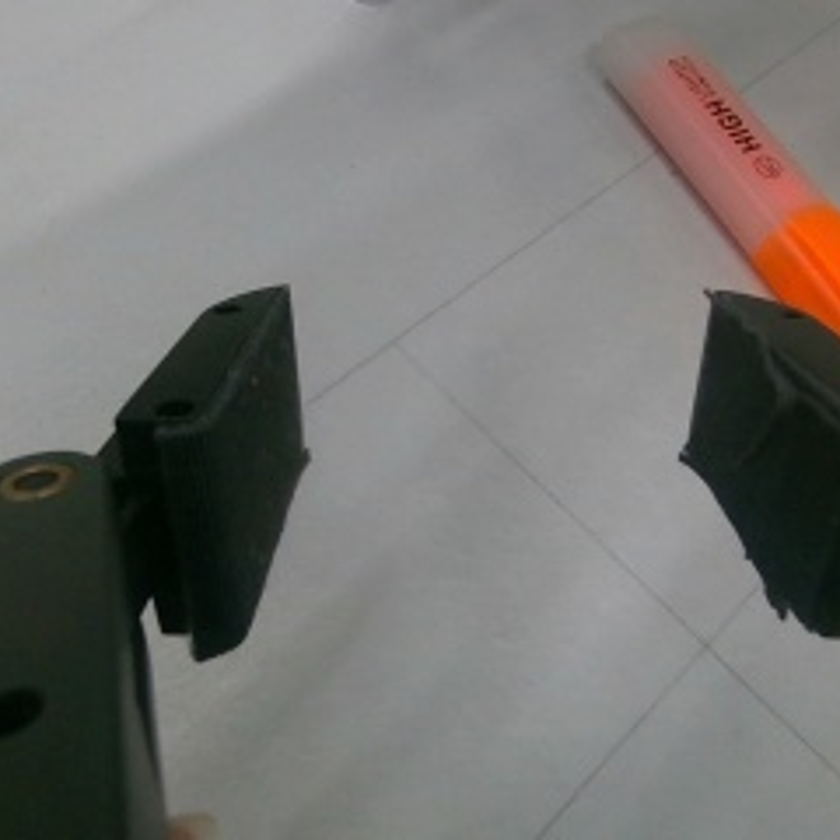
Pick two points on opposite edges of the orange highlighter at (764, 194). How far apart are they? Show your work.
Real span ≈ 2.4 cm
Edges: (725, 231), (797, 165)
Span in the image = √((797 - 725)² + (231 - 165)²) = 98 px
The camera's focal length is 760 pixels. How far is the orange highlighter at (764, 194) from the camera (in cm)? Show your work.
Distance = focal length · real span / span in the image = 760 · 2.4 / 98 = 18.6 cm
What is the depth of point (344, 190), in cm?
19.5
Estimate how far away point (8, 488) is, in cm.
7.6
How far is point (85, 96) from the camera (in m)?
0.205
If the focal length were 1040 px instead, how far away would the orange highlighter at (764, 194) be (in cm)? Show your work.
Distance = focal length · real span / span in the image = 1040 · 2.4 / 98 = 25.5 cm
